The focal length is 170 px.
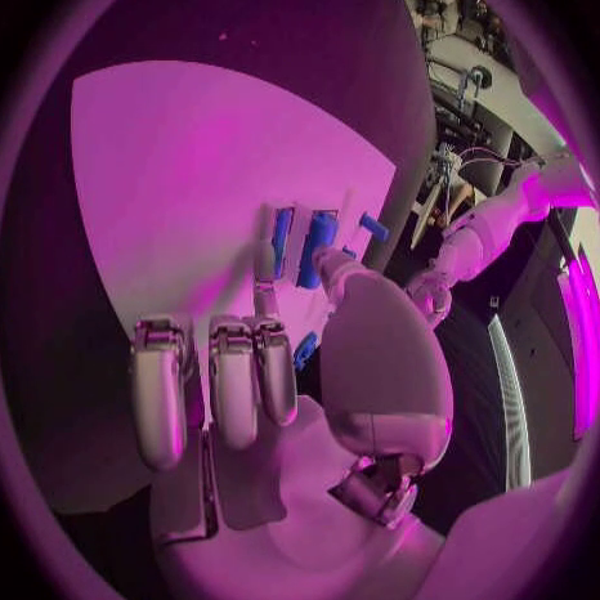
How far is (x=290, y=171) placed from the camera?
12.0 cm

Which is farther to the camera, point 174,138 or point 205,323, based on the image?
point 205,323

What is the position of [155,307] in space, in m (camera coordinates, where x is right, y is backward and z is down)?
(-0.095, -0.090, 0.004)

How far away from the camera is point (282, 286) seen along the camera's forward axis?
0.19 metres

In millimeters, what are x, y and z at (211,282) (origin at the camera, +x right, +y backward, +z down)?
(-65, -118, -10)

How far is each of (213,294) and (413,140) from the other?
1.454 ft

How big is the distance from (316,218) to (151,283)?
0.12m

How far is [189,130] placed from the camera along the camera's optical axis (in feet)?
0.20

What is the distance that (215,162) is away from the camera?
7.9 cm

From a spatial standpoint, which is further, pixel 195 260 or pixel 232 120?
pixel 195 260

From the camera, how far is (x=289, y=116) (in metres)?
0.09

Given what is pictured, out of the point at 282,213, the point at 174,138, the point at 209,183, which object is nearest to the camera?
the point at 174,138

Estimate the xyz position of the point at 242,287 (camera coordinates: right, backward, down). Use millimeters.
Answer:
(-49, -145, -8)

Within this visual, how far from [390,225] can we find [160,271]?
0.50 meters

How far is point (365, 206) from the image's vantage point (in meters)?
0.24

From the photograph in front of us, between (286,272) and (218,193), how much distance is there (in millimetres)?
87

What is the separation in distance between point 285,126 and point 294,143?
14mm

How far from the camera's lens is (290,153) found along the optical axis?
0.11 metres

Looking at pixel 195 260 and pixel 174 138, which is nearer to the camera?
pixel 174 138

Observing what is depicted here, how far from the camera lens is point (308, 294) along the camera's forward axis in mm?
246

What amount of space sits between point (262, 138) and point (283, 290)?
0.13m

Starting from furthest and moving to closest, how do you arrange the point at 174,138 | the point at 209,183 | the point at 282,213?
the point at 282,213 → the point at 209,183 → the point at 174,138

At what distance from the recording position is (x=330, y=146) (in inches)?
5.22
